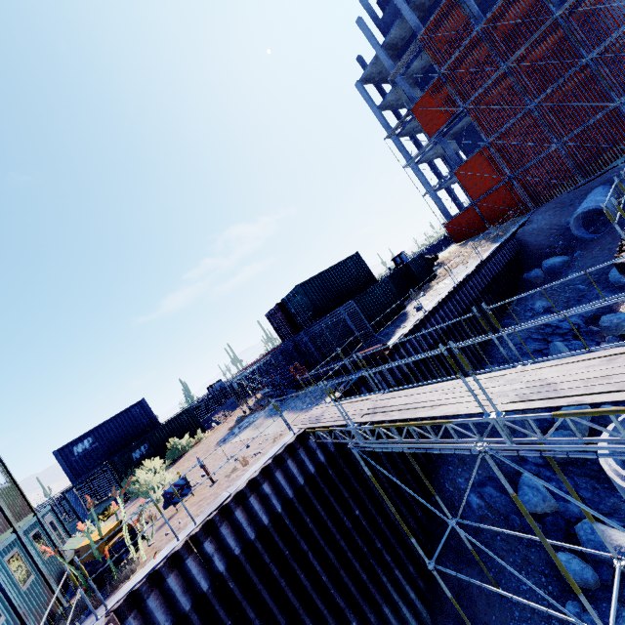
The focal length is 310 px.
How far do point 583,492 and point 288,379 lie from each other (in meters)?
14.3

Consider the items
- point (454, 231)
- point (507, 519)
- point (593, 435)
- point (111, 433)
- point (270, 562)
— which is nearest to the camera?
point (270, 562)

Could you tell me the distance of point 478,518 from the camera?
1119 centimetres

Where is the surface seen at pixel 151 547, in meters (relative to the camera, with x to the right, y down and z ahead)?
(-4.69, 6.86, 9.13)

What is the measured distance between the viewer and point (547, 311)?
18.0 metres

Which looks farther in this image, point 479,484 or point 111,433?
point 111,433

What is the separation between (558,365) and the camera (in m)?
5.25

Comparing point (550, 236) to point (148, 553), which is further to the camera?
point (550, 236)

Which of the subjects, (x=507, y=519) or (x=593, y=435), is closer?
(x=507, y=519)

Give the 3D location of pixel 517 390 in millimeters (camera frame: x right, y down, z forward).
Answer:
(3475, 1319, 5309)

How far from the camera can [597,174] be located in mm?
25266

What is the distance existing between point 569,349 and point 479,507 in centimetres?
884

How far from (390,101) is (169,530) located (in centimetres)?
4437

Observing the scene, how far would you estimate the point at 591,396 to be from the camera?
418 cm

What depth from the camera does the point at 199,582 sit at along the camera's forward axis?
25.8 ft

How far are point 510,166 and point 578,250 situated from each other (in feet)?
47.2

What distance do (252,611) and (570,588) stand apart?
8.85 meters

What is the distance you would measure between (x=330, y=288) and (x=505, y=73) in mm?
25144

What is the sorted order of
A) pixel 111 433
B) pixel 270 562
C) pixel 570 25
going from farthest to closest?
pixel 570 25
pixel 111 433
pixel 270 562

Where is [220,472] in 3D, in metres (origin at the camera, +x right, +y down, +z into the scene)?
(-3.59, 6.22, 12.17)

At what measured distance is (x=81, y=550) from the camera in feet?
29.3

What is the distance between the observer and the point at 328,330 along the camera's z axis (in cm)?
1767

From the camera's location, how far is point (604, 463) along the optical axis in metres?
7.33
